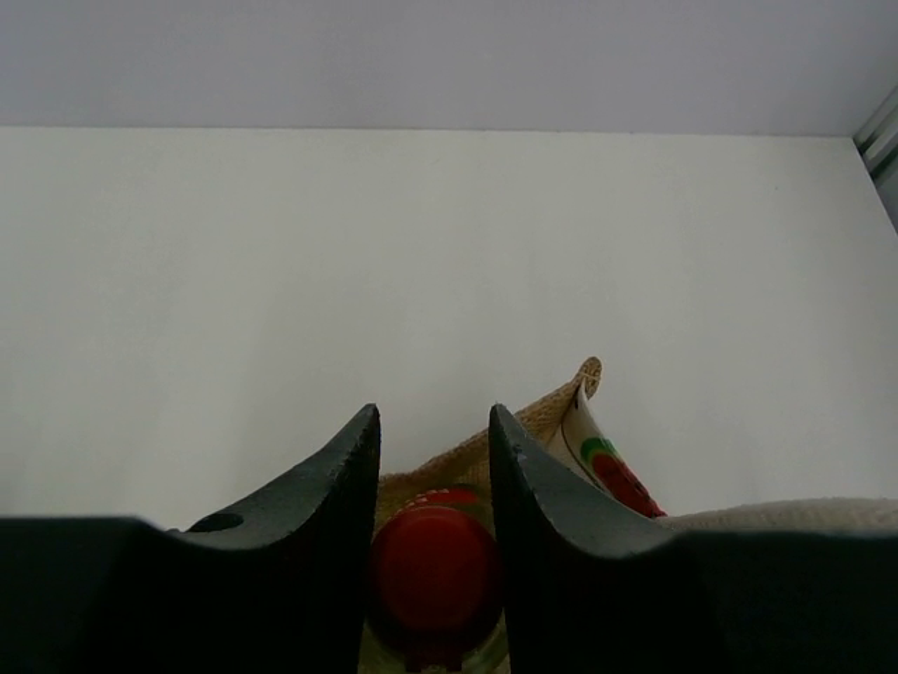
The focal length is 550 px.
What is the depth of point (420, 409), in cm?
33.3
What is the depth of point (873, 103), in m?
0.420
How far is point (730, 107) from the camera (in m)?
0.422
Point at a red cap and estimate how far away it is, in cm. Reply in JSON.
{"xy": [435, 555], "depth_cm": 10.1}
